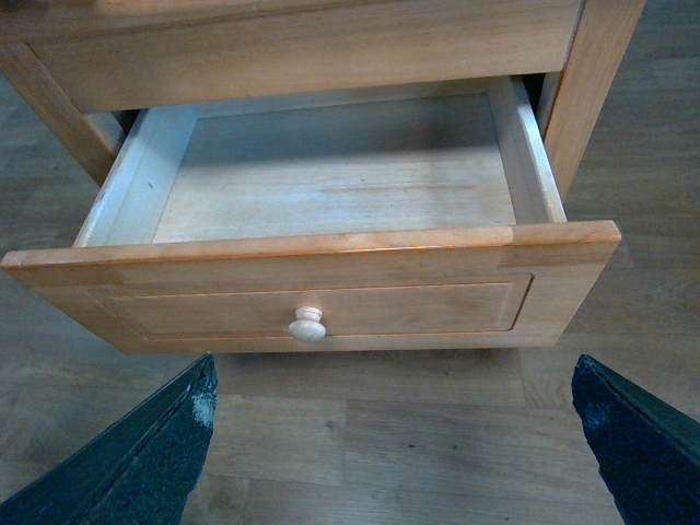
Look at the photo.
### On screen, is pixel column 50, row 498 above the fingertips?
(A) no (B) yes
(A) no

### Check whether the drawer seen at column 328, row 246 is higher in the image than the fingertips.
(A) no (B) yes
(B) yes

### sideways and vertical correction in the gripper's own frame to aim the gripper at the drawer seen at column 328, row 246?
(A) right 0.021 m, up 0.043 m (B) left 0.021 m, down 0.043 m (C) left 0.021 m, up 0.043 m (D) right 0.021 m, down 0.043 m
(B) left 0.021 m, down 0.043 m

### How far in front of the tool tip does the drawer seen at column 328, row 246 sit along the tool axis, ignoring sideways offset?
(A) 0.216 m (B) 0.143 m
(B) 0.143 m

